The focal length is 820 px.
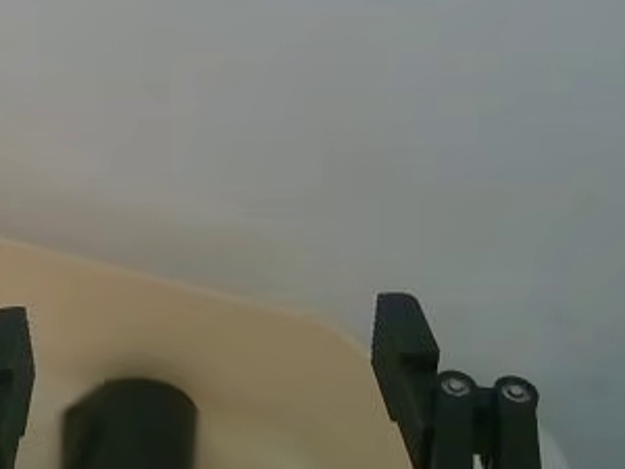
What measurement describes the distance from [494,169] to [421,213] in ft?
0.121

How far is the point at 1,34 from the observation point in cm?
32.5

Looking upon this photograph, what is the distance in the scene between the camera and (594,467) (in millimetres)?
479

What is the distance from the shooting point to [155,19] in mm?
314

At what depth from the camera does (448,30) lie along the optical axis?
0.975ft

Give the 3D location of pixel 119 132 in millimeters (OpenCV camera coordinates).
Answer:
(-85, -45, 354)

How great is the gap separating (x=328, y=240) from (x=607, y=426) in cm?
18.2

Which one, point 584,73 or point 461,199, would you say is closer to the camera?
point 584,73

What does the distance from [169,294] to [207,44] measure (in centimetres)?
10.2

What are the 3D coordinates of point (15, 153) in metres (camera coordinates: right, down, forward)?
(-0.139, -0.037, 0.367)

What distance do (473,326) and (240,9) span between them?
0.624 feet

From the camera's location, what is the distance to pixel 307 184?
1.174ft

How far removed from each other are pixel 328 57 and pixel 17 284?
0.160 meters

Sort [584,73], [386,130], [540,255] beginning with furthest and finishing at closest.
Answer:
[540,255], [386,130], [584,73]

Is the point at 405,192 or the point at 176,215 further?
the point at 176,215

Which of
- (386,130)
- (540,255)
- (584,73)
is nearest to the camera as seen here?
(584,73)

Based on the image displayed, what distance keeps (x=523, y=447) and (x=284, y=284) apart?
26.0 cm

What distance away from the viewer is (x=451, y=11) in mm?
292

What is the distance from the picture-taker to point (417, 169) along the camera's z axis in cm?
34.3

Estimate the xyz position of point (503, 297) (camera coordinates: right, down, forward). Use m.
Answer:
(0.083, 0.027, 0.388)

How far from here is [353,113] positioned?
12.94 inches

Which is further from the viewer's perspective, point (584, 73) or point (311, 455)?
point (311, 455)

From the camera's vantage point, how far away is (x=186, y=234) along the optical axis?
0.390 metres
